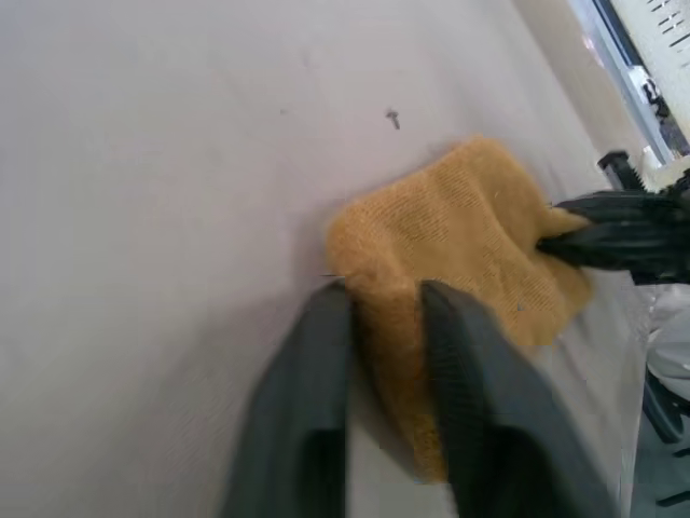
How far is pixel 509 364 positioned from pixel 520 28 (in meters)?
0.336

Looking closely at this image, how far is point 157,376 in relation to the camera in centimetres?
7.0

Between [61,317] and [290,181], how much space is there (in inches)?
2.31

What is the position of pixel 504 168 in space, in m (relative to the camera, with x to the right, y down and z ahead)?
(0.060, -0.036, 0.164)

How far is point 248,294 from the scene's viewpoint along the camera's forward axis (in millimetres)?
87

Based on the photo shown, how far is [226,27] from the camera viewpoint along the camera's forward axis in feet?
0.371

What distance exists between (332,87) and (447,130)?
61mm

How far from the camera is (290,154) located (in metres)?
0.110

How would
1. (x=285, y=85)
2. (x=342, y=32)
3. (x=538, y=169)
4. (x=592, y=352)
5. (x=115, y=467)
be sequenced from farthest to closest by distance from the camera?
(x=538, y=169) → (x=592, y=352) → (x=342, y=32) → (x=285, y=85) → (x=115, y=467)

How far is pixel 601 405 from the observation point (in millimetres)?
173

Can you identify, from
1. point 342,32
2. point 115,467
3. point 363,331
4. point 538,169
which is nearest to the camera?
point 115,467

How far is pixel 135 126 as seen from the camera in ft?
0.279

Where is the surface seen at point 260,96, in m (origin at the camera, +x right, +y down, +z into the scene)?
(-0.023, -0.043, 0.112)

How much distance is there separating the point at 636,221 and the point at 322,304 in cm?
16.6

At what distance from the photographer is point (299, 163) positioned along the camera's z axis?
0.363 ft

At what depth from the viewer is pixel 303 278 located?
96 millimetres

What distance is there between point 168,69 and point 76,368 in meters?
0.068

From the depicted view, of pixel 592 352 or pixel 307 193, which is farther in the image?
pixel 592 352

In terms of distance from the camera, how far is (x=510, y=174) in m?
0.166

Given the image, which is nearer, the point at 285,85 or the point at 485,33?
the point at 285,85

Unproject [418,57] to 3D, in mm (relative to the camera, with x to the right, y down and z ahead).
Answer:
(30, -88, 182)

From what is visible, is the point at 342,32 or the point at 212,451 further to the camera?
the point at 342,32

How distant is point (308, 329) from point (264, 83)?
0.239 ft
